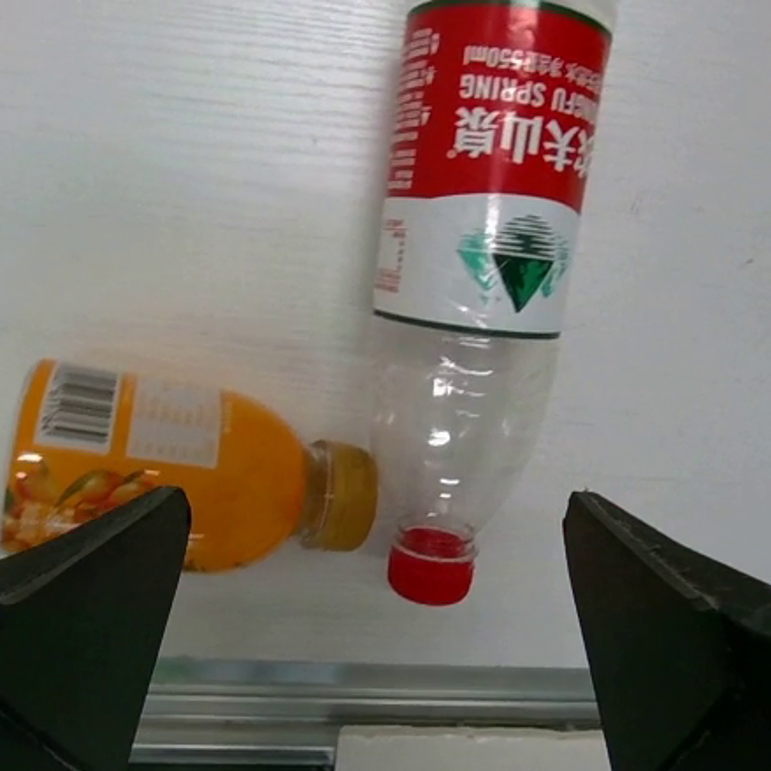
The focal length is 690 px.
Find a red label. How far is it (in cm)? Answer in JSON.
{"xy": [499, 79], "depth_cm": 18.5}
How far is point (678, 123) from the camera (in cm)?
25.2
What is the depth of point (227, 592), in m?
0.282
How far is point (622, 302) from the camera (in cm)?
26.7
